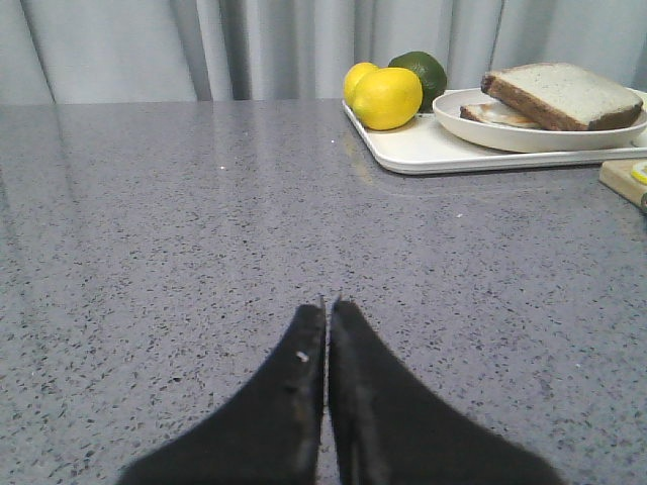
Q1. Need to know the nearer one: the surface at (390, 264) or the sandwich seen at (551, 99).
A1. the surface at (390, 264)

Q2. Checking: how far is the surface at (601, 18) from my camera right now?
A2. approximately 70.0 cm

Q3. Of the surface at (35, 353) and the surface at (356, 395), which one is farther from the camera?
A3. the surface at (35, 353)

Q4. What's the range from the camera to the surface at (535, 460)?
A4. approximately 6.1 cm

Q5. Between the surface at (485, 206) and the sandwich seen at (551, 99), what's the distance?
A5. approximately 16.3 cm

